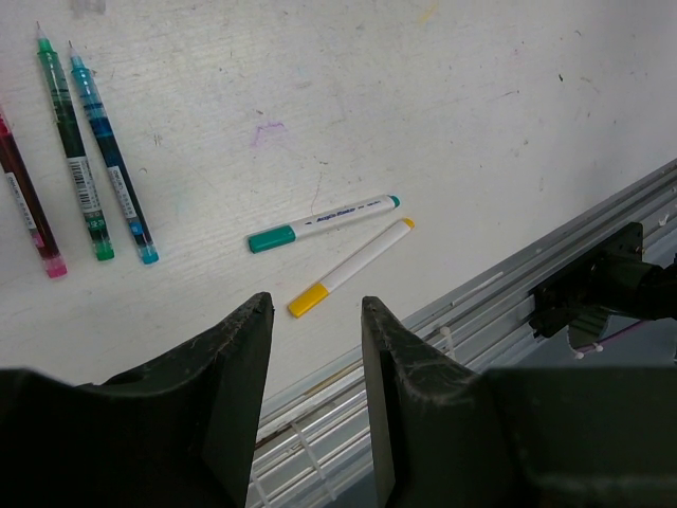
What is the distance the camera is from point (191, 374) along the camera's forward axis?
7.8 centimetres

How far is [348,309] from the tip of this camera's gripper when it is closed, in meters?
0.19

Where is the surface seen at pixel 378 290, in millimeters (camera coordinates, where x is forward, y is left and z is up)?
(349, -40, -27)

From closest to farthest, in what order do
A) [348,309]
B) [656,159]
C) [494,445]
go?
1. [494,445]
2. [348,309]
3. [656,159]

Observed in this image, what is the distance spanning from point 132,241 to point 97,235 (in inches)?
0.82

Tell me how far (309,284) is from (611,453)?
11.34 inches

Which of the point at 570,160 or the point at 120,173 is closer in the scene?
the point at 120,173

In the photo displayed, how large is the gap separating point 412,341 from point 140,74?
8.67 inches

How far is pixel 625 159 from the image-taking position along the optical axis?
0.49 metres

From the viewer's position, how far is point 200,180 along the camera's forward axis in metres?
0.26

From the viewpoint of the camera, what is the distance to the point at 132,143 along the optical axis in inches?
9.34

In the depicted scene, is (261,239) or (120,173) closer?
(120,173)

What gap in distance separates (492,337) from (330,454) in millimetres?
210

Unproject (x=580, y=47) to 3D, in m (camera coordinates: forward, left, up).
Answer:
(0.403, -0.245, 0.207)

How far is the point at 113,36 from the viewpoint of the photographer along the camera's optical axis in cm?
22.1

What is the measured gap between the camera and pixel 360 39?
290 millimetres

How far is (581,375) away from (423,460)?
0.03 meters

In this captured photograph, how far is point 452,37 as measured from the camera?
0.33 meters

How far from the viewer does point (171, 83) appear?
240 mm

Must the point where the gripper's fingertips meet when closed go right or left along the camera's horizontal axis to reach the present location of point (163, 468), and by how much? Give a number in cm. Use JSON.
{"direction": "left", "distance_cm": 2.0}

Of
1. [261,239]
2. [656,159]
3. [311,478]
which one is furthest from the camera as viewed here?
[656,159]

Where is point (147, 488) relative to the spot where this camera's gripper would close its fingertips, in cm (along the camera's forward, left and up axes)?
(-9.1, 2.1, -1.6)

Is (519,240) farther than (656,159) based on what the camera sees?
No

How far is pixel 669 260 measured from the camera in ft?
1.98

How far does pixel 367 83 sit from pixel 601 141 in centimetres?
31.3

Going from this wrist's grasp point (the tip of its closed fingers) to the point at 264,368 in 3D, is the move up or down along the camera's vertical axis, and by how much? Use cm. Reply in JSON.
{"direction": "down", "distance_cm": 1.9}

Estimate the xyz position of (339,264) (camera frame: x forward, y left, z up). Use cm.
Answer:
(32.4, -0.7, -0.5)
